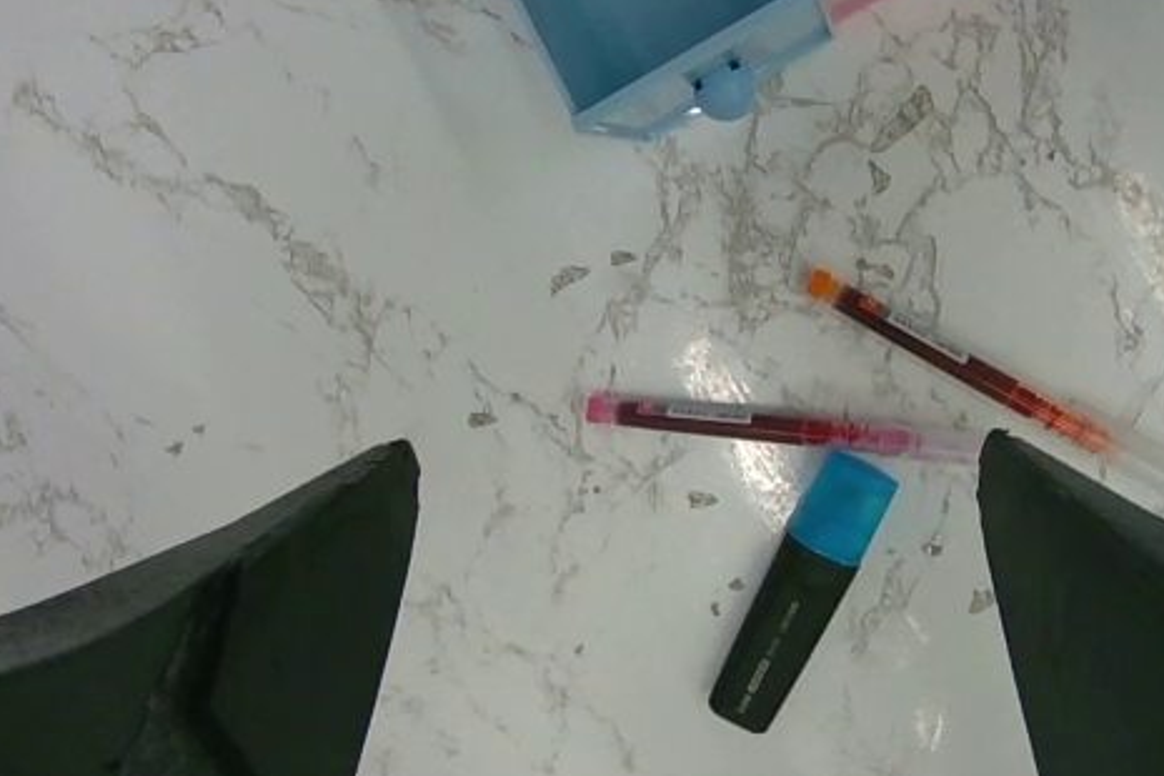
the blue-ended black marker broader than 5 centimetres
no
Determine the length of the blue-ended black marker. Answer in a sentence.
It comes to about 10.5 centimetres.
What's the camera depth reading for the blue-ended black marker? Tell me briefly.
33.1 centimetres or so.
